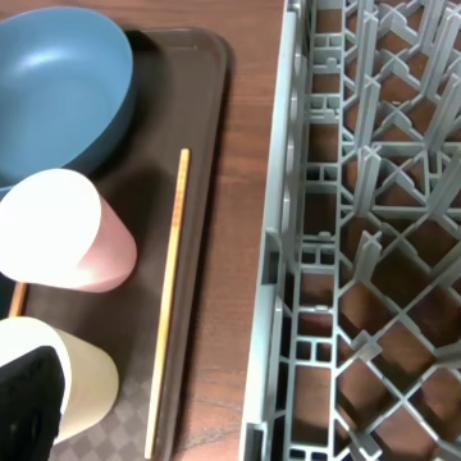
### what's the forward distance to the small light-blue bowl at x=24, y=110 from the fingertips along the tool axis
0.344 metres.

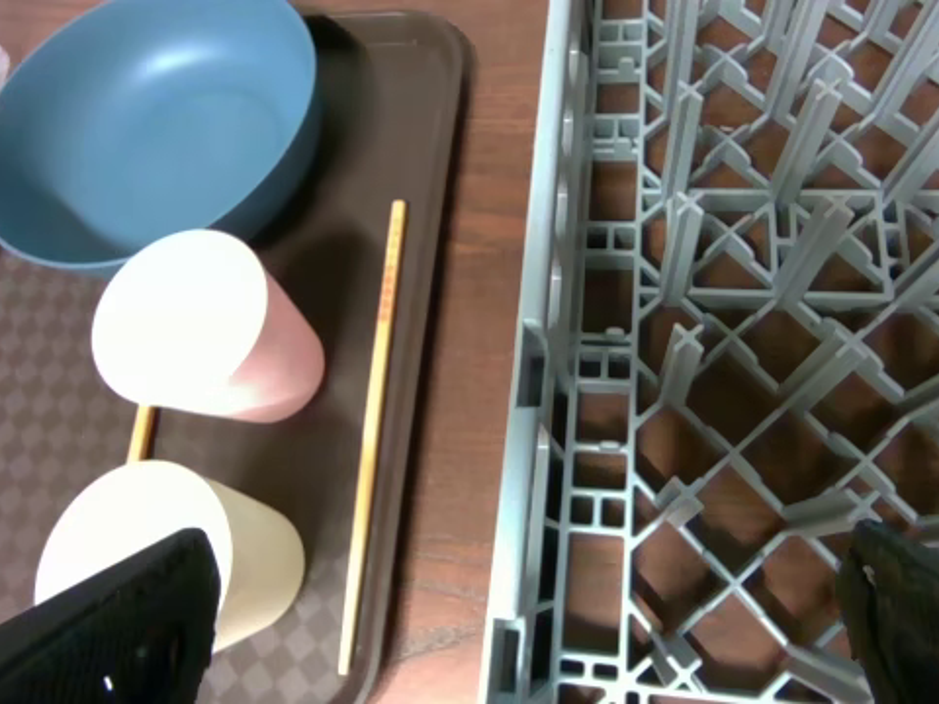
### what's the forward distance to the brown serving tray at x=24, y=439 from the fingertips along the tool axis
0.220 metres.

